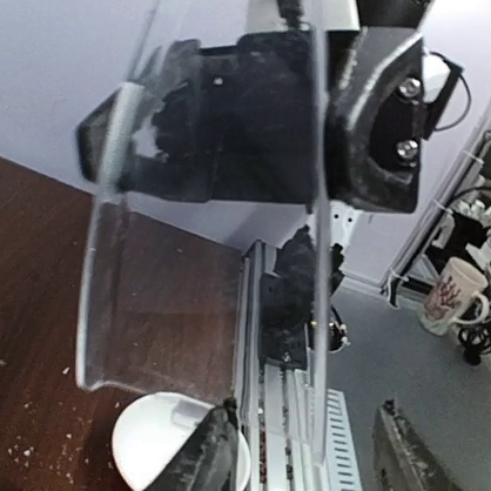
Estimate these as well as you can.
The alignment correction needed for the white bowl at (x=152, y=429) in the gripper frame is one hundred thirty-four millimetres left and two hundred three millimetres down.
The gripper's remaining advance to be level with the white bowl is one hundred twenty-six millimetres.
